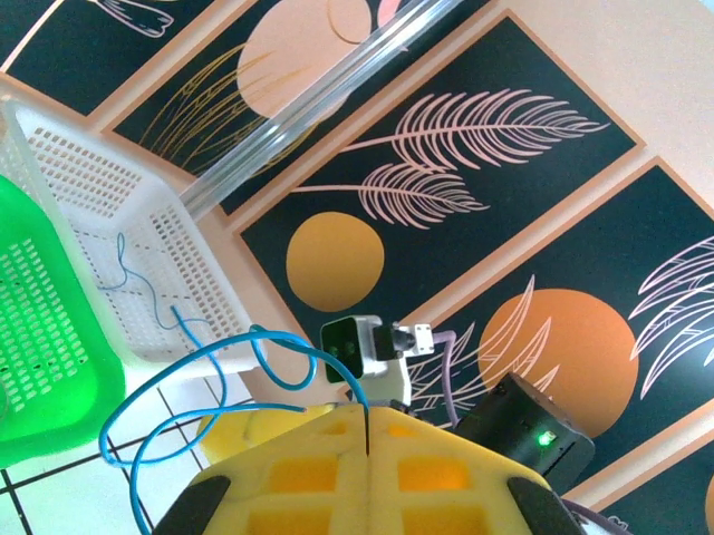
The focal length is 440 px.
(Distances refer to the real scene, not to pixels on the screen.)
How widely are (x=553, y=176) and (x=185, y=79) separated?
1.885 feet

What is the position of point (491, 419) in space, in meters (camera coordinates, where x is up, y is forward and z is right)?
(-0.094, 0.277, 0.086)

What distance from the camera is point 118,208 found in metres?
0.65

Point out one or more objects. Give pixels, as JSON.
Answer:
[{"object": "thin blue wire", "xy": [124, 268]}, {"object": "thin blue cable", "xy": [218, 363]}]

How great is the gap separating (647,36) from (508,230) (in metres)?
0.37

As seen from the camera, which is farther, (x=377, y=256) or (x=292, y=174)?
(x=292, y=174)

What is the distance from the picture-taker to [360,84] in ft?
2.62

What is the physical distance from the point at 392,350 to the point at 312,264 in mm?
518

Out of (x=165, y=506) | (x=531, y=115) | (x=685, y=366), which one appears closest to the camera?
(x=165, y=506)

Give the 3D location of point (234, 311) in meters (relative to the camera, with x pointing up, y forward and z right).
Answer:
(-0.058, 0.611, -0.166)

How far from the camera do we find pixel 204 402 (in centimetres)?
59.1

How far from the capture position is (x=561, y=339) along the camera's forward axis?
0.67 m

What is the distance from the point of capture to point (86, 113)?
0.57m

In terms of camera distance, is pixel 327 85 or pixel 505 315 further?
pixel 327 85

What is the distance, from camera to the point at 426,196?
2.458ft

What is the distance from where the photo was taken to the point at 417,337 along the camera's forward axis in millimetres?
301

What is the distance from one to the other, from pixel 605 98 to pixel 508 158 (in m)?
0.17

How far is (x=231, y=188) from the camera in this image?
834mm
